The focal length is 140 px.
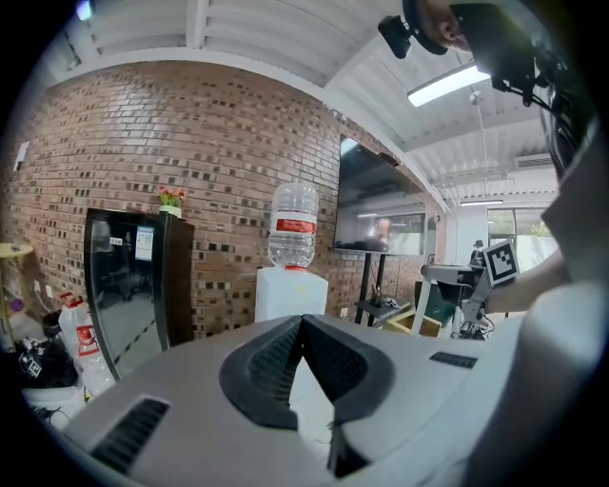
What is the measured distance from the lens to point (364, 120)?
1500 millimetres

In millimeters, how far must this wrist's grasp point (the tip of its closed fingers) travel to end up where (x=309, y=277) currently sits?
617

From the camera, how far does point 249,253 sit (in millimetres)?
920

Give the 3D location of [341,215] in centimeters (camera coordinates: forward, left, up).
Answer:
(78.2, -20.4, 14.2)

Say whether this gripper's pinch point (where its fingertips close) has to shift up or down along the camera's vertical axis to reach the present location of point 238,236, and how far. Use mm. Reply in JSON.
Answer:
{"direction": "up", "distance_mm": 82}

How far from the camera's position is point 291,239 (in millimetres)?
673

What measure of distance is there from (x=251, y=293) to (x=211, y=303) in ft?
0.906

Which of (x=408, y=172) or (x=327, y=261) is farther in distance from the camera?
(x=408, y=172)

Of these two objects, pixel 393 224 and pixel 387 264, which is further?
pixel 387 264

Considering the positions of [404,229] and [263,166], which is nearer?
[263,166]

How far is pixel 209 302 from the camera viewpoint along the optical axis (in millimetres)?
795

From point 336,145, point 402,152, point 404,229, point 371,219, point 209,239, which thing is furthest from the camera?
point 402,152

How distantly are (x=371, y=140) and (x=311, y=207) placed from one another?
5.366 ft

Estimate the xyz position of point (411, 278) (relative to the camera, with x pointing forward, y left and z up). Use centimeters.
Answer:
(219.4, -191.6, -67.2)

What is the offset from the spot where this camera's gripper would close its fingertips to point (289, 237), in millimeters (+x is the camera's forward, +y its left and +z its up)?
(562, 77, 70)

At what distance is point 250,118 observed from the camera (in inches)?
33.83

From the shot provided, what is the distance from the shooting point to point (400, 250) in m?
1.114

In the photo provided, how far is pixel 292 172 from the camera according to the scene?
104.8cm

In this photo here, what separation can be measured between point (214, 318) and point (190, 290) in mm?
254

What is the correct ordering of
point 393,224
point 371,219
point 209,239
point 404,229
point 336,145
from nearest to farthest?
point 209,239 < point 371,219 < point 393,224 < point 404,229 < point 336,145

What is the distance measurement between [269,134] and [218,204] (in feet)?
2.157

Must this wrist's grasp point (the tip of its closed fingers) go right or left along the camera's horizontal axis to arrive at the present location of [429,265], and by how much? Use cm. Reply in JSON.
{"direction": "right", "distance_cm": 24.9}

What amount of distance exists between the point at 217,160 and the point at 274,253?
0.731 metres

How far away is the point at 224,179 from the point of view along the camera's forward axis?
0.819m

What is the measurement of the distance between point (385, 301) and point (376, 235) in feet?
1.737

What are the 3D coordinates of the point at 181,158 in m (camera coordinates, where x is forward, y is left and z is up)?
(0.671, 0.781, 0.524)

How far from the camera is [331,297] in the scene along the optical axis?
127.4 cm
